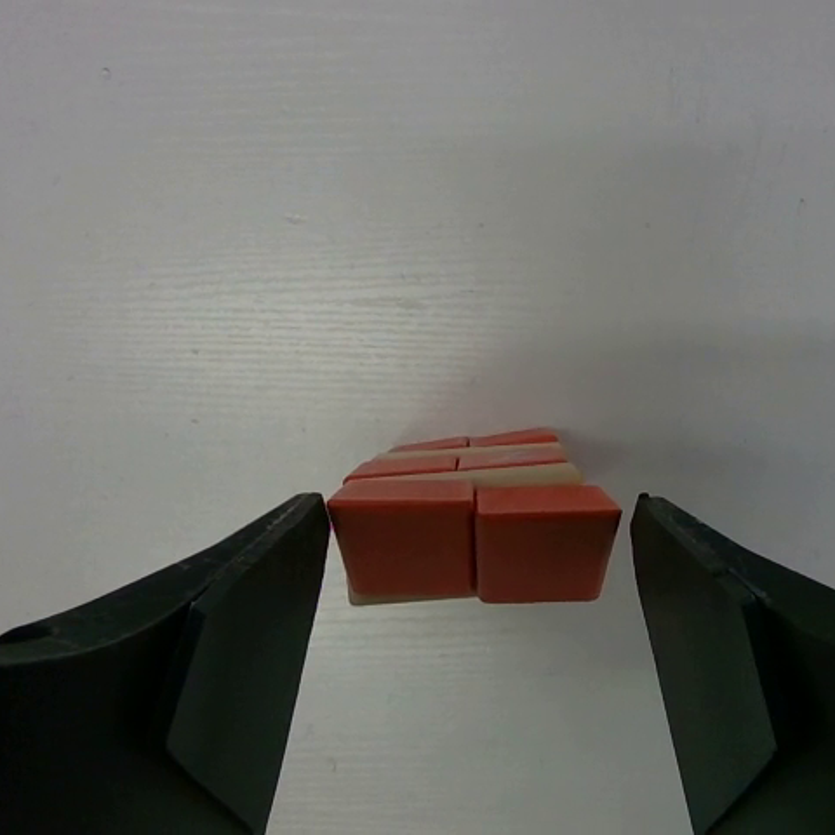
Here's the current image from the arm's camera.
- Must the end effector translate rightward to align with the red block at (541,538)?
- yes
- Tell me the distance from the viewpoint to the red block at (541,538).
- 0.141 meters
